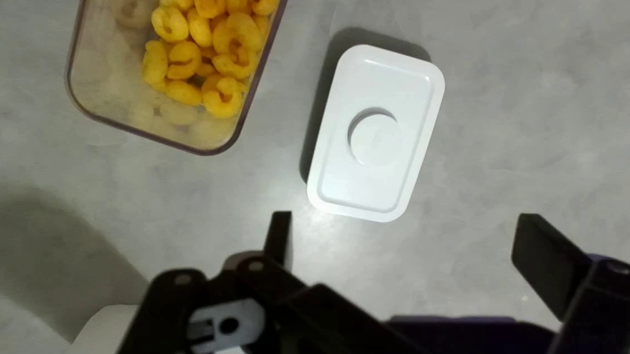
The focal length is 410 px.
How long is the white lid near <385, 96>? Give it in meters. 0.161
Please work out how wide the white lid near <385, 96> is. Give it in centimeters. 10.6
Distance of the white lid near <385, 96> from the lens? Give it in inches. 15.1
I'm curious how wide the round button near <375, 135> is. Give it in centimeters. 4.9
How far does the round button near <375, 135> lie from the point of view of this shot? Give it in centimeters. 38.6
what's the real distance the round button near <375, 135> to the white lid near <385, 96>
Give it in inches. 1.5
